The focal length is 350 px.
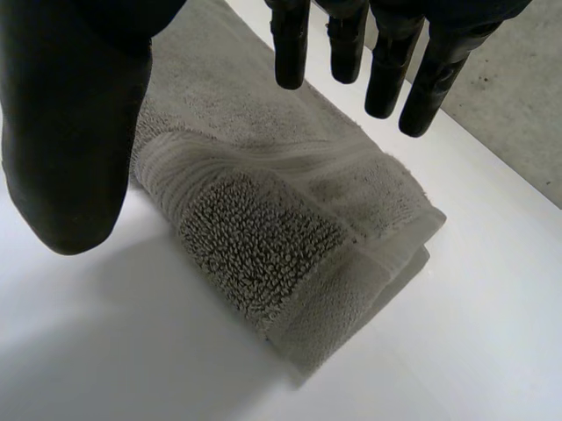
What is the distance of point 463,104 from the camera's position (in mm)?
603

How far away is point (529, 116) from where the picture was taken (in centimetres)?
54.8

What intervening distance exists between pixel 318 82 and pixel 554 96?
388mm

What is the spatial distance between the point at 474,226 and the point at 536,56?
1.212ft

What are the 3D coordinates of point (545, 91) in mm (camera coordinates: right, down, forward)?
(412, -179, 528)

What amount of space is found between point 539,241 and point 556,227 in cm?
10.4

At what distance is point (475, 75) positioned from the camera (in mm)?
581

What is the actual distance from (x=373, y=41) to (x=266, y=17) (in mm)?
280

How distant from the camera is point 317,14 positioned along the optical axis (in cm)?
65.3

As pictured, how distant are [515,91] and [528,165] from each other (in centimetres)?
12.2

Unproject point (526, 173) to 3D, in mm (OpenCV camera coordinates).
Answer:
(412, -57, 568)

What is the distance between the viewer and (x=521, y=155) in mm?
567

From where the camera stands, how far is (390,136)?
407mm

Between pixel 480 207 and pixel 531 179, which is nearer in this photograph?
pixel 480 207

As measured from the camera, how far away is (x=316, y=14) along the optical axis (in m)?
0.653

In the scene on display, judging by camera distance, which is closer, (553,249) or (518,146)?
(553,249)

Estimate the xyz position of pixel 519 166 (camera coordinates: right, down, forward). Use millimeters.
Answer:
(403, -69, 572)

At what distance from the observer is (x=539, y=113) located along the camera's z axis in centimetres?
53.9

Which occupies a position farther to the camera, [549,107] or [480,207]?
[549,107]

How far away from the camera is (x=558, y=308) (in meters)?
0.306

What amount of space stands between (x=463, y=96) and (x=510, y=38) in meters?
0.104
